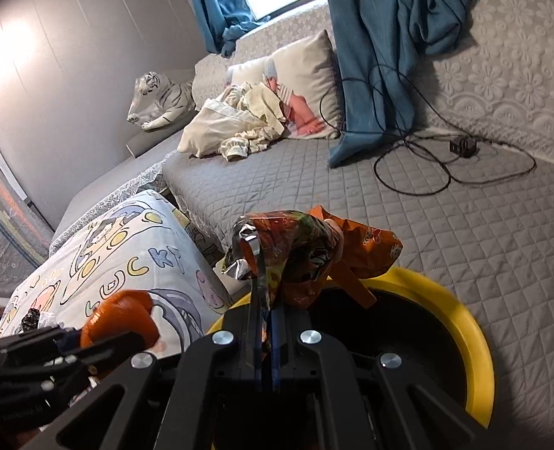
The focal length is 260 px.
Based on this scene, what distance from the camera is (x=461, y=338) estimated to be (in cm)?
17.1

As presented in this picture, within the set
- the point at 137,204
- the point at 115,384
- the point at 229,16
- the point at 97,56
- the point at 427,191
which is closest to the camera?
the point at 115,384

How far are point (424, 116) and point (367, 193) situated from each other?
366 millimetres

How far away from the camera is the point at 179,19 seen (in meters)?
1.789

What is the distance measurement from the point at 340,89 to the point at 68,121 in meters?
2.281

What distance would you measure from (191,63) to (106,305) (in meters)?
2.598

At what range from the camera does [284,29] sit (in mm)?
949

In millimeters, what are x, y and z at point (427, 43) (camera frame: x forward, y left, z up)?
(475, -406, 474)

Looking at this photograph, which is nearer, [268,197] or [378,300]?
[378,300]

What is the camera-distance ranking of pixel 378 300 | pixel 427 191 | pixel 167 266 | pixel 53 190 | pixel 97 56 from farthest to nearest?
1. pixel 53 190
2. pixel 97 56
3. pixel 427 191
4. pixel 167 266
5. pixel 378 300

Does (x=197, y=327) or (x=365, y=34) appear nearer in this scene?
(x=197, y=327)

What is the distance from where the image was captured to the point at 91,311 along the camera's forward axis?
0.309 m

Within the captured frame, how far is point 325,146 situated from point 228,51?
119.0cm

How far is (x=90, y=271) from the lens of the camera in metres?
0.406

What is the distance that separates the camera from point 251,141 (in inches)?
36.06

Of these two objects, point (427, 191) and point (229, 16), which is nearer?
point (427, 191)

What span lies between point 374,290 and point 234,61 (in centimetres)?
158.6

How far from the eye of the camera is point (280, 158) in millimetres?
796

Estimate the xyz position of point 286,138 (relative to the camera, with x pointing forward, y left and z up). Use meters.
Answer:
(0.920, -0.036, 0.319)

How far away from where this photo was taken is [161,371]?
0.222ft

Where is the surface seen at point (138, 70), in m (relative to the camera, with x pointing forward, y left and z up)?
(1.814, 1.247, 1.410)

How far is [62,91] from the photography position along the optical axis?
147.3cm

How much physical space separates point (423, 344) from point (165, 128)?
2.221 meters
